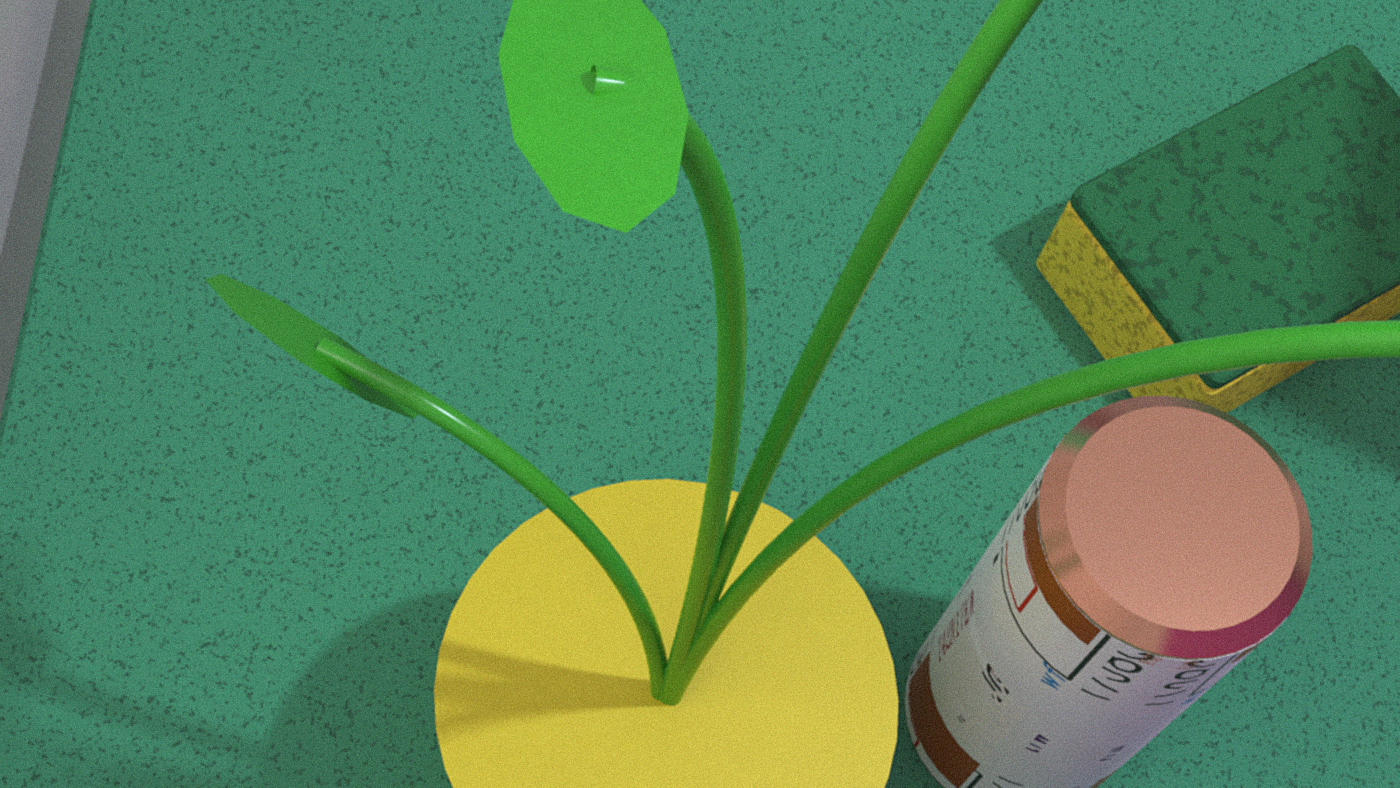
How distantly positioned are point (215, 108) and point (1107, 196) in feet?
0.763

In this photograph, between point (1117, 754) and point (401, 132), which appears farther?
point (401, 132)

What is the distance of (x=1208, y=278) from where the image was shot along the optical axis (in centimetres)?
53.7

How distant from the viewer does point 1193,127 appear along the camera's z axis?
556mm

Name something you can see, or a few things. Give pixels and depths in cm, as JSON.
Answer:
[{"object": "can", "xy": [1110, 598], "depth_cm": 39.8}]

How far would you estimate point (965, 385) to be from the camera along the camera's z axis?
563 millimetres

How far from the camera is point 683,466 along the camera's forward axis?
0.544m

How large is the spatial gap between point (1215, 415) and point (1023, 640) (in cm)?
5.8

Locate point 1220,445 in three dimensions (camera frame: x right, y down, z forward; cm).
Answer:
(9.9, 1.0, 41.3)

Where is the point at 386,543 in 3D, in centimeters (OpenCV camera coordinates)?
(-7.6, 3.6, 52.7)

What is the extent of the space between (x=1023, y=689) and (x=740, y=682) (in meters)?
0.058

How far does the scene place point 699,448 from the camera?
0.547 meters

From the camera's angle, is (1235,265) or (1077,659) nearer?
(1077,659)

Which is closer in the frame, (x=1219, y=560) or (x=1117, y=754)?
(x=1219, y=560)

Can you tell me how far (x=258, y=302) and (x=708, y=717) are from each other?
0.440 feet

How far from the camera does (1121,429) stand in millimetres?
412

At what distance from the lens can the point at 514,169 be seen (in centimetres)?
57.4

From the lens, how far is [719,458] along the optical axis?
317 millimetres
